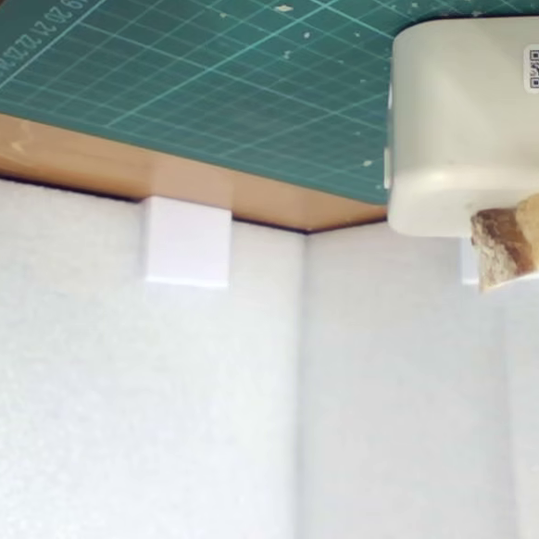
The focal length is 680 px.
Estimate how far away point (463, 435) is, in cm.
48.6
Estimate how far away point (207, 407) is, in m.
0.546
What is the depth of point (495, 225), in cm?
26.0
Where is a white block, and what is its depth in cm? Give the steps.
Position in the image: (185, 227)
Edge pixels: (142, 239), (230, 244)
Apparent size = √((230 − 142)² + (244 − 239)²) = 88 px
Actual size ≈ 7.4 cm
Depth = focal length × actual size / apparent size = 680 × 7.4 / 88 = 57.2 cm
